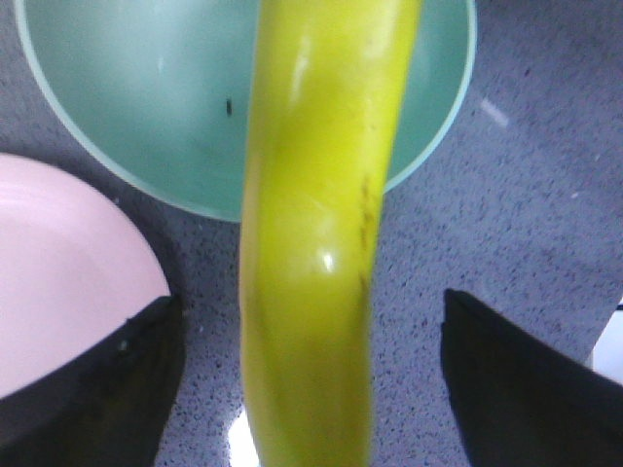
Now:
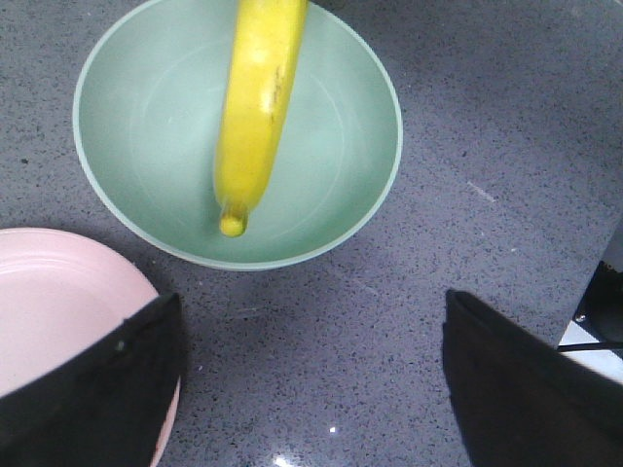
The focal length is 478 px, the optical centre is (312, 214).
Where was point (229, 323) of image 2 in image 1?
[235, 277]
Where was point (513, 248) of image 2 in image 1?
[575, 193]
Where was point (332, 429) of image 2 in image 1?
hidden
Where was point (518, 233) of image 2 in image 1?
[582, 174]
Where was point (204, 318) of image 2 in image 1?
[205, 270]
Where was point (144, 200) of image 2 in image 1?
[125, 124]
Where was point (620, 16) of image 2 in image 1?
out of view
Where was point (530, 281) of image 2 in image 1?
[591, 233]
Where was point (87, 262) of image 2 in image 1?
[55, 199]
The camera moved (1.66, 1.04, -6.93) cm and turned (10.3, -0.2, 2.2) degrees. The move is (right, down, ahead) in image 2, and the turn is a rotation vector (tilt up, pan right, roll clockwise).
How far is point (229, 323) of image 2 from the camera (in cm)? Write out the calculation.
Same point in image 1: (235, 277)
Lens distortion: small
Without the rotation = (235, 277) rotated by (-10.3, 0.2, -2.2) degrees = (238, 371)
Parallax in y = 371 - 323 = 48 px
Pixels from centre = 371 - 214 = 157 px
Depth = (focal length · move down - pixels from centre · move ahead) / parallax = (478 · 1.04 - 157 · (-6.93)) / 48 = (497.12 - (-1088.01)) / 48 = 1585.13 / 48 = 33.0 cm
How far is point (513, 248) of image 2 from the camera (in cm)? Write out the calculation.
Same point in image 1: (575, 193)
Lens distortion: small
Without the rotation = (575, 193) rotated by (-10.3, 0.2, -2.2) degrees = (580, 269)
Parallax in x = 580 - 513 = 67 px
Pixels from centre = 580 - 312 = 268 px
Depth = (focal length · move right - pixels from centre · move ahead) / parallax = (478 · 1.66 - 268 · (-6.93)) / 67 = (793.48 - (-1857.24)) / 67 = 2650.72 / 67 = 39.6 cm
